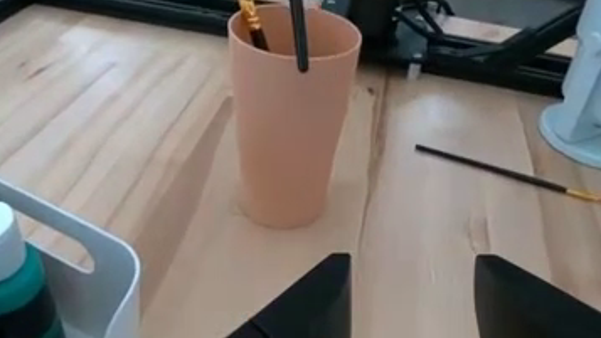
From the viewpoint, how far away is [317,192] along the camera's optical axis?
36.4cm

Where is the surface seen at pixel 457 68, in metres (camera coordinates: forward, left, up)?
(0.576, -0.169, 0.109)

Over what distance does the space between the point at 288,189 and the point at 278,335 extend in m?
0.283

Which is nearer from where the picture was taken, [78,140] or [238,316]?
[238,316]

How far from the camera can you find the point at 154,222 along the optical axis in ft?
1.225

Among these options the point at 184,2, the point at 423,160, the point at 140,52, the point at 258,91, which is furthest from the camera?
the point at 184,2

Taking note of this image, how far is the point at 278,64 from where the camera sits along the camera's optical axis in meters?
0.291

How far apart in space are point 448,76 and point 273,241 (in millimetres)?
317

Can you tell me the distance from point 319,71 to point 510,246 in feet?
0.641

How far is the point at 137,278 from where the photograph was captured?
0.753 feet

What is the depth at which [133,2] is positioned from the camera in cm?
61.7

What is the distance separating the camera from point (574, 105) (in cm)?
44.1

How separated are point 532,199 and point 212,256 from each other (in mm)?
255

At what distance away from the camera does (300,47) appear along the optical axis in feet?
0.936

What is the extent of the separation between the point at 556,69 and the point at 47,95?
1.673ft

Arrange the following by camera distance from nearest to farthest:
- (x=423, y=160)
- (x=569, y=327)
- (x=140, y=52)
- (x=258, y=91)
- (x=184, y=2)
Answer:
(x=569, y=327), (x=258, y=91), (x=423, y=160), (x=140, y=52), (x=184, y=2)

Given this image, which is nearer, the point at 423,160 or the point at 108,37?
the point at 423,160

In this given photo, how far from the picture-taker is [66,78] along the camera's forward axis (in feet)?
1.680

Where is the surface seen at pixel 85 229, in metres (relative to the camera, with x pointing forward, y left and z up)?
(0.249, 0.093, -0.027)

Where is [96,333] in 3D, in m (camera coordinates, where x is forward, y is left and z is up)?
(0.289, 0.103, -0.085)

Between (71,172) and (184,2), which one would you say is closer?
(71,172)

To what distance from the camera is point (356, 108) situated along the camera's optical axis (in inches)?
20.17

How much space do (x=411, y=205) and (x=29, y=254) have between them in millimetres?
257
